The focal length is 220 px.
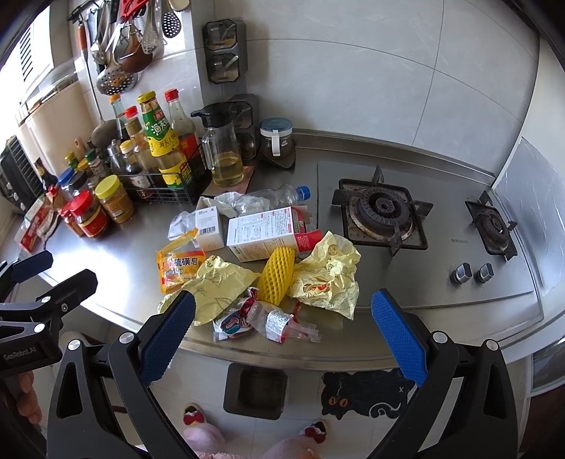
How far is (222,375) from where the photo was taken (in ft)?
2.91

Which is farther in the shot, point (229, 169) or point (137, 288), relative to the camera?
point (229, 169)

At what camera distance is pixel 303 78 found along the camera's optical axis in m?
0.47

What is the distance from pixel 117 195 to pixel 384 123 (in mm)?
741

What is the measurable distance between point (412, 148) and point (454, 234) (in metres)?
0.32

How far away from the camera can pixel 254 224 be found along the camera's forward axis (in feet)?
1.15

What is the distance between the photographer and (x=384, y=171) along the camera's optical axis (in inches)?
21.53

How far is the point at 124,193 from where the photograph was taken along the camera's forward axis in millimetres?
418

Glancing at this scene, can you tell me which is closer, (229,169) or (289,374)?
(229,169)

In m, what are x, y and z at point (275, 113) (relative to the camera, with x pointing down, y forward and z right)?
(-0.343, 0.561, -0.018)

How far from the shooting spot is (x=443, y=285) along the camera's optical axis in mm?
333

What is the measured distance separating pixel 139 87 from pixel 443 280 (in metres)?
0.84

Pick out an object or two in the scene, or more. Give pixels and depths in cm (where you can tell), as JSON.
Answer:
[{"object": "yellow foam net sleeve", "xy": [276, 275]}, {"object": "gas burner", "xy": [383, 208], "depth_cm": 43.5}]

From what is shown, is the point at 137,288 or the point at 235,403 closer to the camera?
the point at 137,288

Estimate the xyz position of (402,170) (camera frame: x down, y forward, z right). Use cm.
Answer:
(-18.3, 56.0, 36.1)

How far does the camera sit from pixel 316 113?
54.9 centimetres

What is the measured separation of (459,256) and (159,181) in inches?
28.14

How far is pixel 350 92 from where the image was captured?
48.1cm
